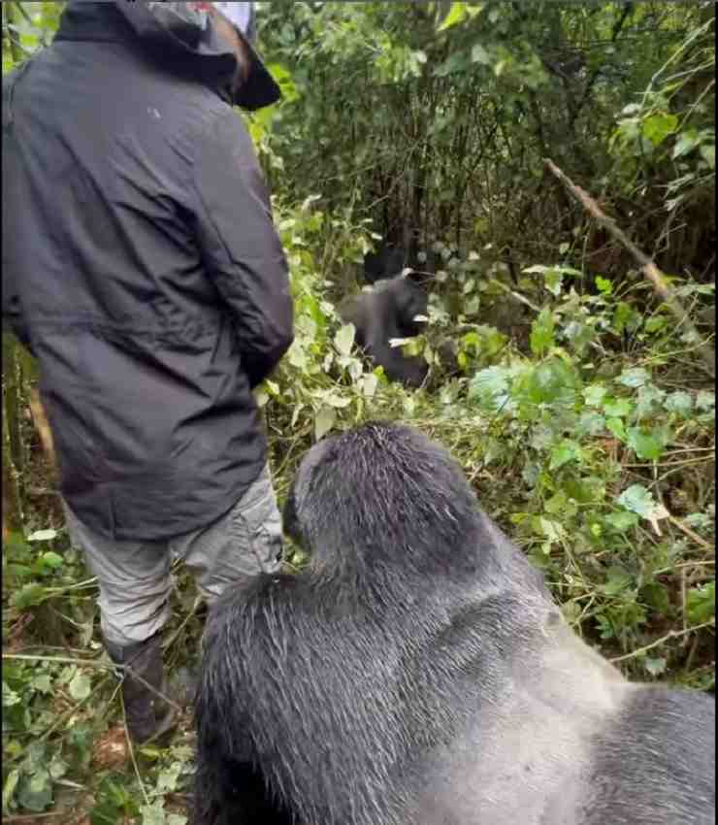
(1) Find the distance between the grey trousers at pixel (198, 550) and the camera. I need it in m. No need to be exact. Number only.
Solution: 3.1
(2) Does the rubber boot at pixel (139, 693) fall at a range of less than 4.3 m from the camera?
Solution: Yes.
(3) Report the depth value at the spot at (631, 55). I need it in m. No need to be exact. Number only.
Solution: 3.8
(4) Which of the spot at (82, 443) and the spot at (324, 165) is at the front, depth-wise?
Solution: spot at (82, 443)
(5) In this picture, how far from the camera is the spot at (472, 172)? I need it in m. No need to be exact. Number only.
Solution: 3.7
